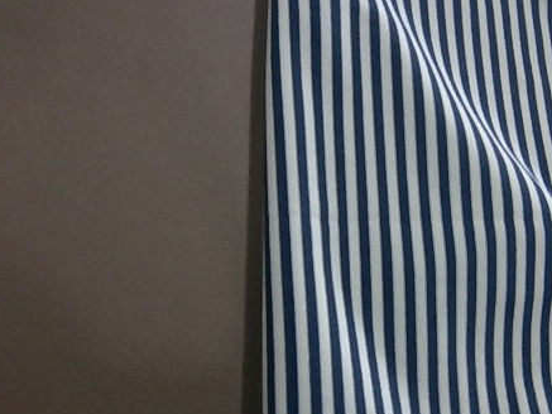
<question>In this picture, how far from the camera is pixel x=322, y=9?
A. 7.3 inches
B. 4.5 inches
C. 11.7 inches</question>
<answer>A</answer>
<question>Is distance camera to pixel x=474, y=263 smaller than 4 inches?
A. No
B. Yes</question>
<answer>A</answer>
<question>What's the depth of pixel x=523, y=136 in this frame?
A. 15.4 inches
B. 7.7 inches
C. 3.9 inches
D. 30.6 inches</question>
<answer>B</answer>
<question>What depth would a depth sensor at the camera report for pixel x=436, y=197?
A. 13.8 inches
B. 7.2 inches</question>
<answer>B</answer>
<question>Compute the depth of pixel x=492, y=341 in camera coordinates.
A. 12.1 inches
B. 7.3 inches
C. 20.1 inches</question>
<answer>B</answer>
